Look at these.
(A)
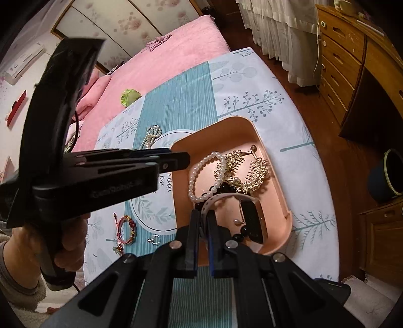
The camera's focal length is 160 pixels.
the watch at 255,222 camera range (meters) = 0.13
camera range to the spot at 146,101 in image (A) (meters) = 0.43
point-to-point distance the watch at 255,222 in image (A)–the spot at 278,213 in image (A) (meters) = 0.06
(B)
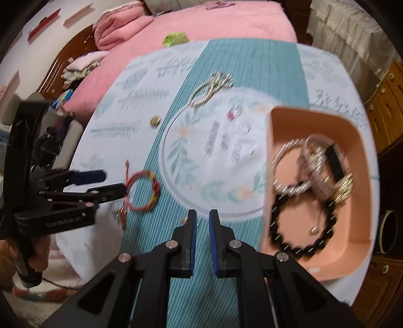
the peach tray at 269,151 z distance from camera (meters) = 0.15
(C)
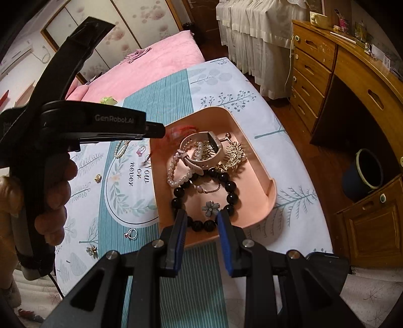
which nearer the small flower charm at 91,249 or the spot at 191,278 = spot at 191,278
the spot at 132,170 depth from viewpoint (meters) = 0.28
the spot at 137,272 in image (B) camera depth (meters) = 0.06
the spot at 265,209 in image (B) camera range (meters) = 0.16
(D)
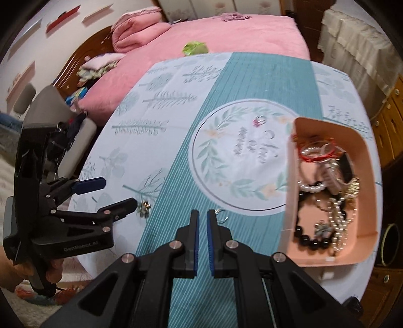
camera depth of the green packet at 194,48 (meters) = 0.58
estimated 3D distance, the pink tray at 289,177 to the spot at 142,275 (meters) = 0.18
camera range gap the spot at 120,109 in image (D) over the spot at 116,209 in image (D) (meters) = 0.23
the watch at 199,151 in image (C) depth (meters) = 0.22
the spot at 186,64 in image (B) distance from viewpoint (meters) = 0.29
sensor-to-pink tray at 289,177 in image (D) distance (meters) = 0.17
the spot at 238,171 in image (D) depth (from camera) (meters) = 0.21
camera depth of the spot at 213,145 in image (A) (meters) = 0.24
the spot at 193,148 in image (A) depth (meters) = 0.24
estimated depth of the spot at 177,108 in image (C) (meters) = 0.32
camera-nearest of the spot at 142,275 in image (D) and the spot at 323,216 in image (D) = spot at 142,275 in image (D)
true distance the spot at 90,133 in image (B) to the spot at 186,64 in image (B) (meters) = 0.30
